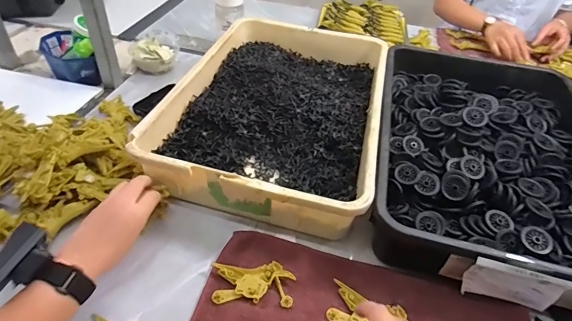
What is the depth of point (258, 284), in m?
0.463
